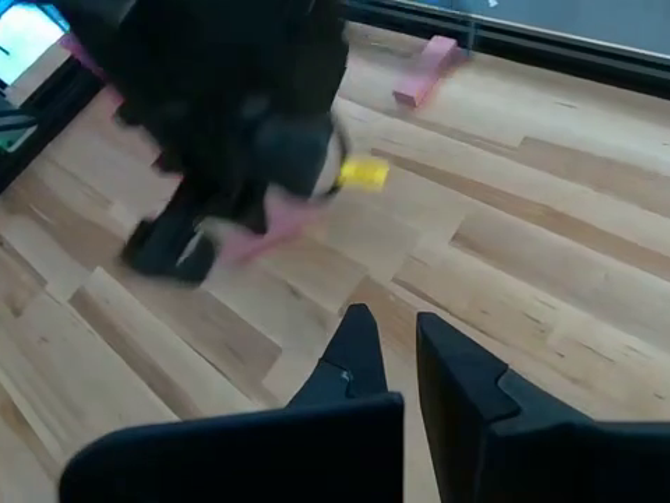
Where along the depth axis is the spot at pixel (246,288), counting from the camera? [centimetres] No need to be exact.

Estimated at 39 centimetres.

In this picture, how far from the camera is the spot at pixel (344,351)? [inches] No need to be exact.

Maybe 3 inches.

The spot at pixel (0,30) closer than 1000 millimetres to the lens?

nope

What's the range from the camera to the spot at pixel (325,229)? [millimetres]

Looks like 387 millimetres.

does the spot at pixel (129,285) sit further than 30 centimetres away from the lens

yep

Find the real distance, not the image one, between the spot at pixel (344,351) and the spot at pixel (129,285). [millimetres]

It's about 405 millimetres.

